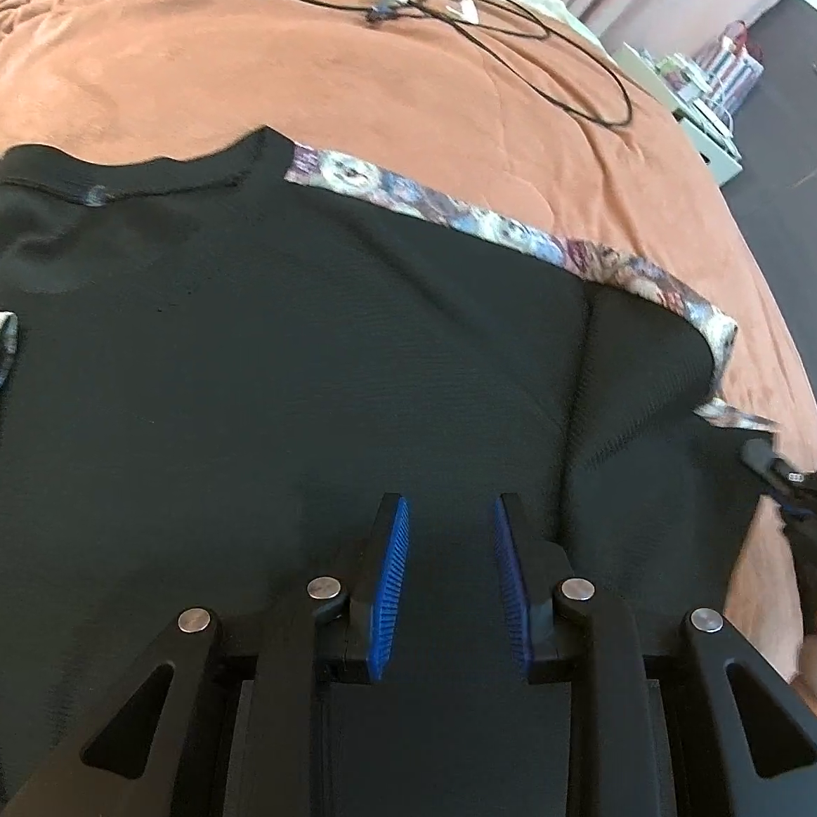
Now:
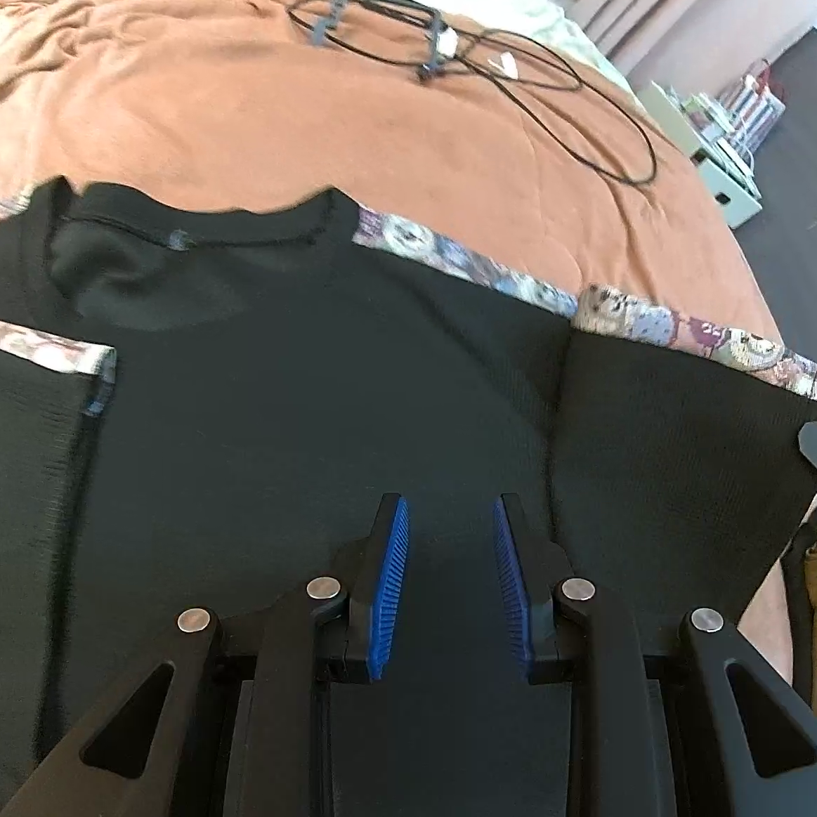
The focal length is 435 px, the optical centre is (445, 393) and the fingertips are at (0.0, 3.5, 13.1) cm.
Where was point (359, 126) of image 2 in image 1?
[298, 67]
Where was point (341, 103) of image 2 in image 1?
[280, 46]
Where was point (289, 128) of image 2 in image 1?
[223, 74]
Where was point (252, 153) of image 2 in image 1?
[181, 101]
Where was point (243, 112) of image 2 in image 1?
[173, 61]
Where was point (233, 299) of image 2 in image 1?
[153, 252]
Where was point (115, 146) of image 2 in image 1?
[42, 111]
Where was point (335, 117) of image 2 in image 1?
[273, 60]
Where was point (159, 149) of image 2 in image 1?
[85, 108]
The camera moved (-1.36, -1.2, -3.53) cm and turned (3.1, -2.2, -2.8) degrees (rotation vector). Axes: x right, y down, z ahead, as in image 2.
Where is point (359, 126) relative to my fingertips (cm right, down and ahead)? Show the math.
Match in image 1: (298, 67)
Lens distortion: too large to triangulate
Depth by eye ≈ 24.2 cm
Right of the camera ≈ -5.6 cm
Down from the camera ≈ -17.5 cm
From the fingertips = (right, down, depth) - fingertips = (-5.6, -17.5, 24.2) - (0.0, 3.5, 13.1) = (-5.6, -21.0, 11.1) cm
Between the fingers? no
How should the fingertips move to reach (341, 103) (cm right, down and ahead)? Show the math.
Match in image 1: (280, 46)
Lens distortion: too large to triangulate
Depth by eye ≈ 23.9 cm
Right of the camera ≈ -7.0 cm
Down from the camera ≈ -19.5 cm
From the fingertips = (right, down, depth) - fingertips = (-7.0, -19.5, 23.9) - (0.0, 3.5, 13.1) = (-7.0, -23.0, 10.8) cm
Between the fingers? no
